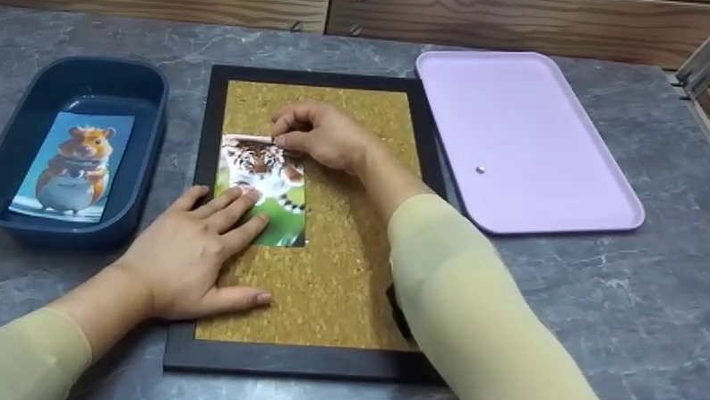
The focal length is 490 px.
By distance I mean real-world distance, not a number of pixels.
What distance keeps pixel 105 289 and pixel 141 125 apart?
10.05 inches

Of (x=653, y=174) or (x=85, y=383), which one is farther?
(x=653, y=174)

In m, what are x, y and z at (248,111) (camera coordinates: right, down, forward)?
(-0.139, -0.116, 0.621)

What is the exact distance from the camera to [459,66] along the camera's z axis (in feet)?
2.428

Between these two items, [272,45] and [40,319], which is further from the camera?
[272,45]

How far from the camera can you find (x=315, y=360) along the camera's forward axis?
481 mm

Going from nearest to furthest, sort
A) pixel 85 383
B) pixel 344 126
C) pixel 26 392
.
pixel 26 392 < pixel 85 383 < pixel 344 126

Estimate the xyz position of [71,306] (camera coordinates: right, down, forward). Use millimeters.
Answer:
(-228, 87, 374)

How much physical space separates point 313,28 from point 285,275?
1.362ft

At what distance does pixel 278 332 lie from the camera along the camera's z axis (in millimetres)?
482

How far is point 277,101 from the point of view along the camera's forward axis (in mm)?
638

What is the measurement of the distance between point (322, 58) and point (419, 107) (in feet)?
0.530

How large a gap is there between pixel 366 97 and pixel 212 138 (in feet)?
0.723

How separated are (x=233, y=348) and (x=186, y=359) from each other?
0.044 metres

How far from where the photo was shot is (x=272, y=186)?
57.0cm

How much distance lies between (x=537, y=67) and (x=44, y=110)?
27.14 inches

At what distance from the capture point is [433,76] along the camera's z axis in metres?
0.718

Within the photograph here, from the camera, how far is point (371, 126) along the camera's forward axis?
2.133 feet

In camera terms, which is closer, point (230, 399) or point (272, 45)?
point (230, 399)

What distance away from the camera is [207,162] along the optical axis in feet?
1.838

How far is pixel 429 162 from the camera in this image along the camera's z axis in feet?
2.079

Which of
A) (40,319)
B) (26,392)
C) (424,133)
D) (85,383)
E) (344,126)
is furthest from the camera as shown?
(424,133)

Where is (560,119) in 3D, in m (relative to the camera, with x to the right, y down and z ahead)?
(0.277, -0.112, 0.711)
